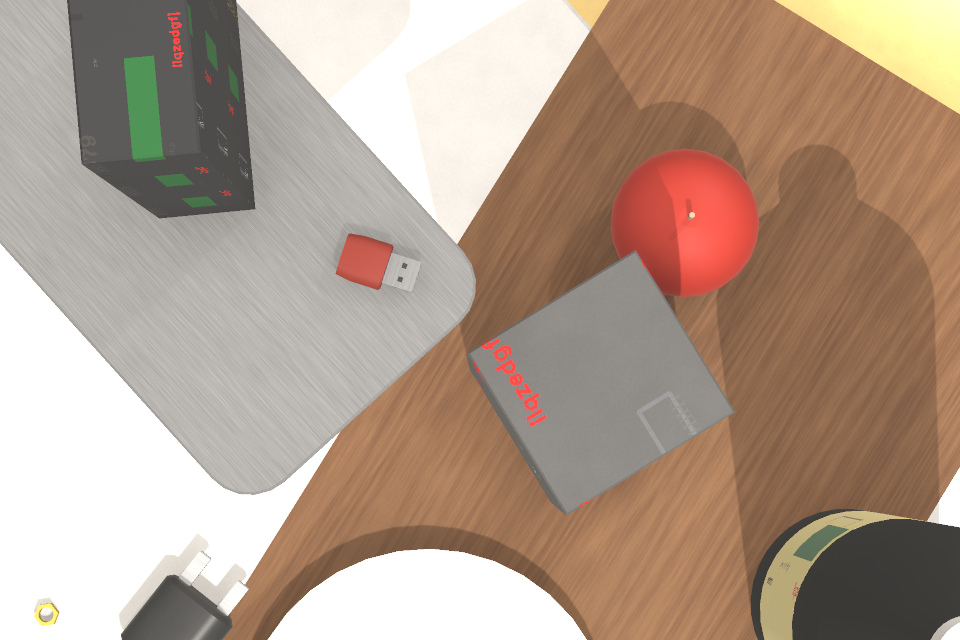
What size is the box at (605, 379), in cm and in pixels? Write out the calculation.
Actual span ≈ 7.8 cm
Endpoints: (511, 437), (685, 331)
Apparent span = sqrt((685 - 511)^2 + (437 - 331)^2) = 204 px
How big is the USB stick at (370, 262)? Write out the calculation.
Actual span ≈ 2.9 cm
Endpoints: (342, 253), (416, 278)
Apparent span = sqrt((416 - 342)^2 + (278 - 253)^2) = 78 px
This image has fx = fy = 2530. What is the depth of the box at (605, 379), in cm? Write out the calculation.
Distance from the camera = focal length * actual span / apparent span = 2530 * 7.8 / 204 = 96.7 cm
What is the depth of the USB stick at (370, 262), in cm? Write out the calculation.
Distance from the camera = focal length * actual span / apparent span = 2530 * 2.9 / 78 = 94.1 cm
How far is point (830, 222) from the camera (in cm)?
117.2
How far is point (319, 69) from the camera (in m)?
1.177
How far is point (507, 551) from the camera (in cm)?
116.5
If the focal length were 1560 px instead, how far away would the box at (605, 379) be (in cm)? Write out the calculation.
Distance from the camera = focal length * actual span / apparent span = 1560 * 7.8 / 204 = 59.6 cm
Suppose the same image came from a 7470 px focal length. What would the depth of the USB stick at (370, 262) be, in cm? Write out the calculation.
Distance from the camera = focal length * actual span / apparent span = 7470 * 2.9 / 78 = 277.7 cm
